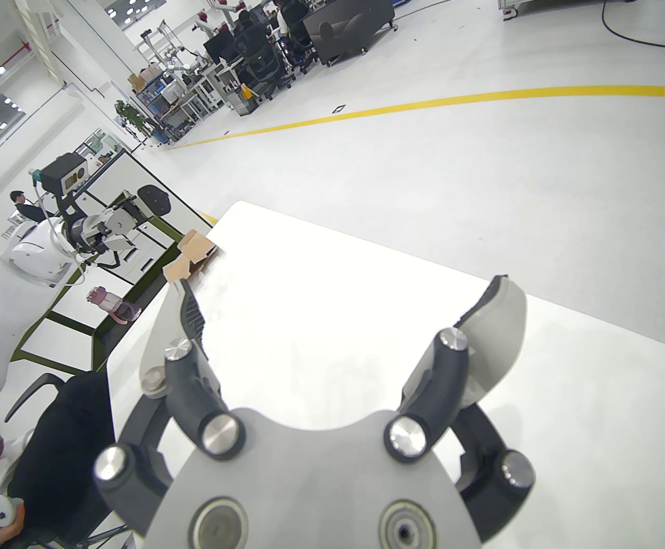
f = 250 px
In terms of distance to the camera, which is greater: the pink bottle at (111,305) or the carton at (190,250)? pink bottle
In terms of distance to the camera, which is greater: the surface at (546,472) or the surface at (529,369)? surface at (529,369)
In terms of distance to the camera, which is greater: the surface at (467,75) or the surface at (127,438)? surface at (467,75)
